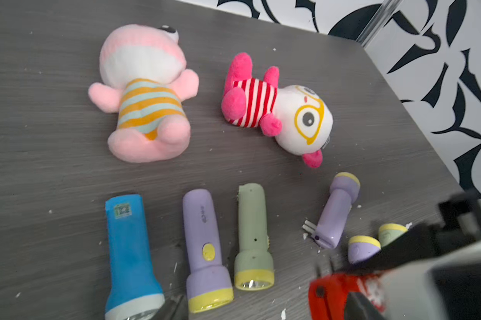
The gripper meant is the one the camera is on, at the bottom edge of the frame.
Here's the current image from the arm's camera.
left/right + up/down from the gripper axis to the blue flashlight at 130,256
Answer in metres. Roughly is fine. Left: 0.12 metres, then down: 0.09 metres
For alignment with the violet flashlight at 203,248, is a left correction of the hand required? Yes
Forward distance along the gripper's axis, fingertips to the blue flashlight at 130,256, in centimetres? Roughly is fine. 12 centimetres
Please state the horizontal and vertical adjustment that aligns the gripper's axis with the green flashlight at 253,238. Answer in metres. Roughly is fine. Left: 0.01 metres, then down: 0.12 metres
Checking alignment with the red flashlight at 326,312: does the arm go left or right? Right
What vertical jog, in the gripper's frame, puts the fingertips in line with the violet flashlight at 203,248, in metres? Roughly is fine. Down: 0.11 metres
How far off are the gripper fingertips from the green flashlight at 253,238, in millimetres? 212 millimetres
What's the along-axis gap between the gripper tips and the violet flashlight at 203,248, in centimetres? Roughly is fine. 14 centimetres
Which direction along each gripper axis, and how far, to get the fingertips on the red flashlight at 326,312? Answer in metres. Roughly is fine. Right: 0.04 metres, then down: 0.06 metres, then forward: 0.04 metres
